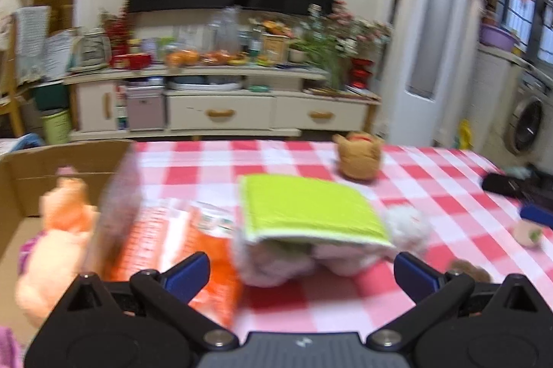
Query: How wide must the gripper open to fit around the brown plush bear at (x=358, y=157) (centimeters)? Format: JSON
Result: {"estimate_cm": 6.9}
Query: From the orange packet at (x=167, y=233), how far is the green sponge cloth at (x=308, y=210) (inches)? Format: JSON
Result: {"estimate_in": 4.3}
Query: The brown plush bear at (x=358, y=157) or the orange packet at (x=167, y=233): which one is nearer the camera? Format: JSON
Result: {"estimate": "orange packet"}
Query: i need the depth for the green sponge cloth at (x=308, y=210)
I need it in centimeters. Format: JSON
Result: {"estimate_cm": 21.1}
